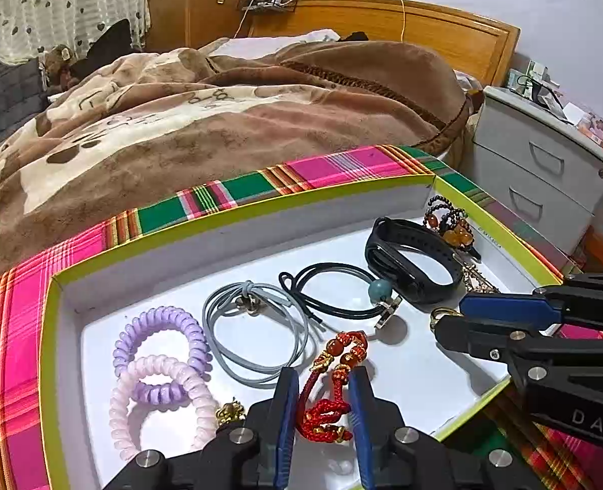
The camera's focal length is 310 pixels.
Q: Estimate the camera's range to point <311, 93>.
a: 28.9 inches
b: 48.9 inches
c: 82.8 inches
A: a: 28.9 inches
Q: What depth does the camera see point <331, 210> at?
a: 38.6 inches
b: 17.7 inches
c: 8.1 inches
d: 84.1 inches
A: c: 8.1 inches
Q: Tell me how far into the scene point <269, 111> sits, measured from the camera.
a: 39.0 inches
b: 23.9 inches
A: b: 23.9 inches
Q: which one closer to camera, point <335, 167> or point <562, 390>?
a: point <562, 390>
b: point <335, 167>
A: a: point <562, 390>
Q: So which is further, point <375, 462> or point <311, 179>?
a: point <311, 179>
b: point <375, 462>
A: a: point <311, 179>
